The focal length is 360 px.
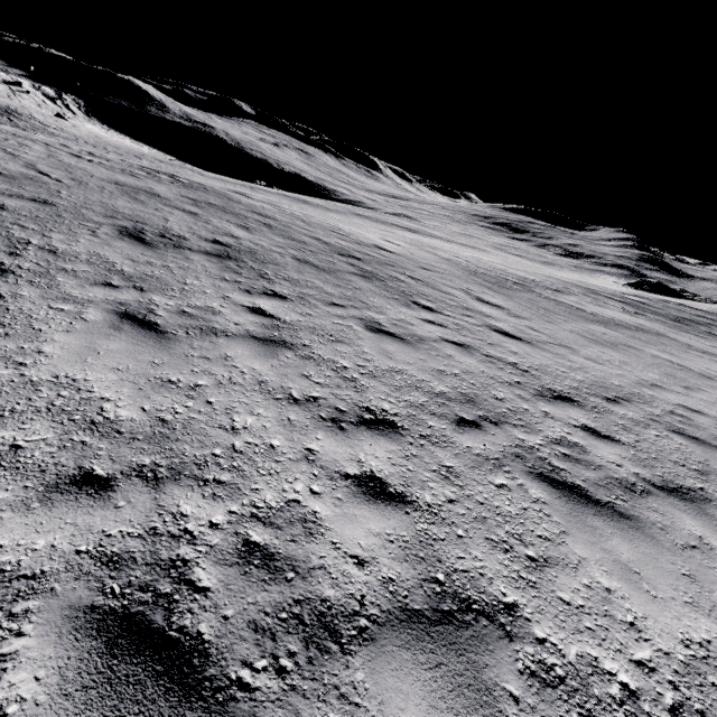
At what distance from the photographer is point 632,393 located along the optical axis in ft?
25.2

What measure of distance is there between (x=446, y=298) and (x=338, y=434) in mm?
8200

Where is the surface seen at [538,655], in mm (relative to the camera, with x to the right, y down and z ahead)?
(1188, 1966, 2369)

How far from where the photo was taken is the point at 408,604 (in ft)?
8.07

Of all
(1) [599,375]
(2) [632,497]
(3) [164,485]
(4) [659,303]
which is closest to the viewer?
(3) [164,485]

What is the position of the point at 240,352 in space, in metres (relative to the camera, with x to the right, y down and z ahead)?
(-1.62, -0.08, 4.91)

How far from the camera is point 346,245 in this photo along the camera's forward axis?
546 inches

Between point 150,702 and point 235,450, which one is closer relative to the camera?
point 150,702

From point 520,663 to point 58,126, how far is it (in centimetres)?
7261

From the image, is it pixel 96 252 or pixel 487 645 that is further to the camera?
pixel 96 252

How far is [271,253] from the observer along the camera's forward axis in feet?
32.3

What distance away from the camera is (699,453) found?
5.79 metres

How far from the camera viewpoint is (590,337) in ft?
38.4

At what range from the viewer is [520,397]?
603 centimetres

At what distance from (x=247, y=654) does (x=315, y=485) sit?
4.36 feet

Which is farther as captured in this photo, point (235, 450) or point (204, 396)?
point (204, 396)

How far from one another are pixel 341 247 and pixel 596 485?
11276 millimetres

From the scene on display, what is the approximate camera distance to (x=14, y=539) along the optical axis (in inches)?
86.2

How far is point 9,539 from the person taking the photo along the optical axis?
2182 millimetres

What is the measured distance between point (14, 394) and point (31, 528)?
1.54 metres

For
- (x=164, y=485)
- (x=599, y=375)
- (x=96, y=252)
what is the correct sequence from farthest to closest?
(x=599, y=375) → (x=96, y=252) → (x=164, y=485)

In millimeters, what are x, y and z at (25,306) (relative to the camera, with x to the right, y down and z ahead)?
(-4155, -649, 4469)

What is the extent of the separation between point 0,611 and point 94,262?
19.3 ft
